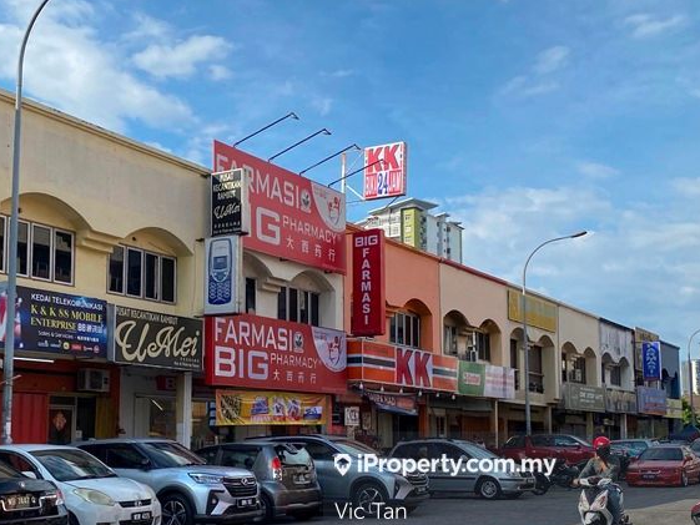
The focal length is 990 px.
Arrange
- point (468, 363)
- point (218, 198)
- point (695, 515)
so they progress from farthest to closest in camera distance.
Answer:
point (468, 363) > point (218, 198) > point (695, 515)

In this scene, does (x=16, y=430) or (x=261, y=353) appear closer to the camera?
(x=16, y=430)

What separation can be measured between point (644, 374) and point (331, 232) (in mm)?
39885

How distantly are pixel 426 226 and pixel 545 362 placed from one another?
21146mm

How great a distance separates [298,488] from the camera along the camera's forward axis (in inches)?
717

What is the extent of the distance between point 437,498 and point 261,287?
25.4 feet

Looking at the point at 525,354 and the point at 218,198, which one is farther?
the point at 525,354

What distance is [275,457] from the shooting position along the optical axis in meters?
18.2

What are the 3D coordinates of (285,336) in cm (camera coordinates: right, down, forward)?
(-180, 204, 2726)

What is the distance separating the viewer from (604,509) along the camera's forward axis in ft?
46.8

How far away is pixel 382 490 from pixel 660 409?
5049 cm

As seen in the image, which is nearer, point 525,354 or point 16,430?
point 16,430

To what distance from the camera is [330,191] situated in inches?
1210

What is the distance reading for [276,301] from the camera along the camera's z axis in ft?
96.0

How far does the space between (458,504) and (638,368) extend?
1714 inches

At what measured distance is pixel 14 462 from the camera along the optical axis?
43.7 feet

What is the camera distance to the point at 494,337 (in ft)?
145

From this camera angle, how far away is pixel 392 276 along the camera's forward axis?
3440cm

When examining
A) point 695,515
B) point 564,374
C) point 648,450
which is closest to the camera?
point 695,515

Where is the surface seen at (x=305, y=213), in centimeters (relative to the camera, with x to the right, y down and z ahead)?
(-135, -143, 2937)

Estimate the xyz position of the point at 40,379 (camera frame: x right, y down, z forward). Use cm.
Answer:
(-709, 267, 2194)

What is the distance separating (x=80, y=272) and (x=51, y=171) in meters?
2.37

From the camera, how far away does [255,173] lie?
89.6 feet
